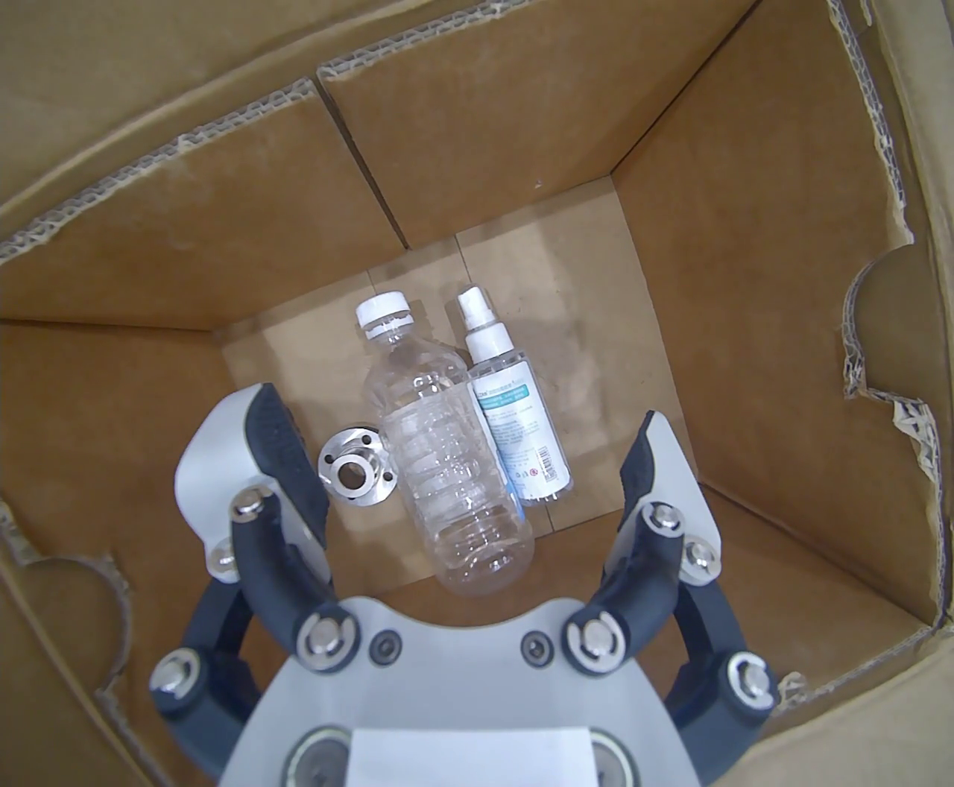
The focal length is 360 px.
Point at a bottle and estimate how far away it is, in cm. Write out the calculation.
Pixel: (501, 375)
Endpoints: (480, 406), (536, 384)
Size in the image = sqrt((536 - 480)**2 + (406 - 384)**2) = 60 px
Physical size ~ 3.3 cm
Depth = focal length * physical size / size in the image = 360 * 3.3 / 60 = 19.8 cm
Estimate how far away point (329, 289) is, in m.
0.232
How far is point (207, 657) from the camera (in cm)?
6.7
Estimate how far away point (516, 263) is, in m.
0.230
